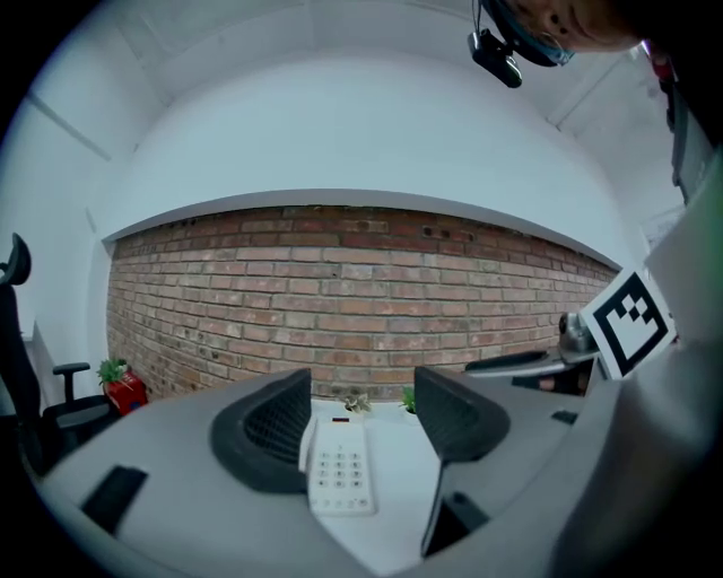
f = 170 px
Q1. Please compute the straight-line distance between the point at x=311, y=280 and the point at x=488, y=333. Give it in centimetres. Return JSON.
A1. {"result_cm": 68.7}

Q2. Camera-to-point at x=497, y=288 range? Give it in centimetres. Return JSON.
A2. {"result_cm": 57.9}

Q3. distance from the point at x=313, y=165 to the point at x=412, y=318? Give it in centimetres. Return JSON.
A3. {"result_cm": 60.1}

Q4. Length of the straight line joining the point at x=497, y=288 and the point at x=374, y=283? Give it in centimetres. Return JSON.
A4. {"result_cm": 50.2}

